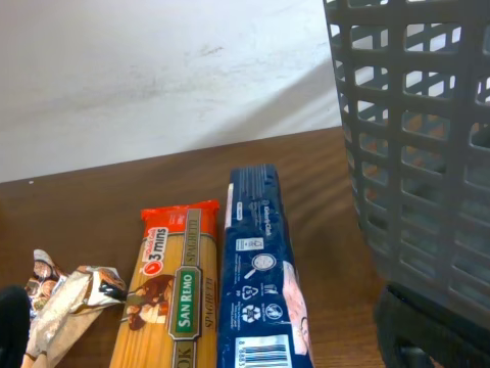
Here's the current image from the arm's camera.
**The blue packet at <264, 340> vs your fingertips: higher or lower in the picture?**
lower

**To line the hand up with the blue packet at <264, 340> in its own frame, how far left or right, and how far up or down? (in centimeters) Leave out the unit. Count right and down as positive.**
3.0, 9.2

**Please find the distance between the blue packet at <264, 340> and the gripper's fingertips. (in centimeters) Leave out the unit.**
11.4

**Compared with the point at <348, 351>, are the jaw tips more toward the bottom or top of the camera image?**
top

